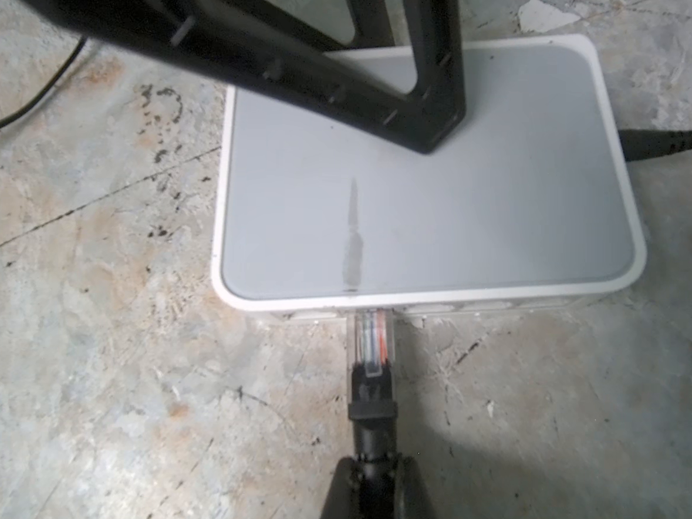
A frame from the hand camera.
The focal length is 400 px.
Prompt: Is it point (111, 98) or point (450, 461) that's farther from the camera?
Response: point (111, 98)

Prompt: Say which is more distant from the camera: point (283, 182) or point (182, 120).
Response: point (182, 120)

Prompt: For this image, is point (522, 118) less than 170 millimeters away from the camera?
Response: Yes

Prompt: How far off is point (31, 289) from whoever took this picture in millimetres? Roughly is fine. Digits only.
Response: 130

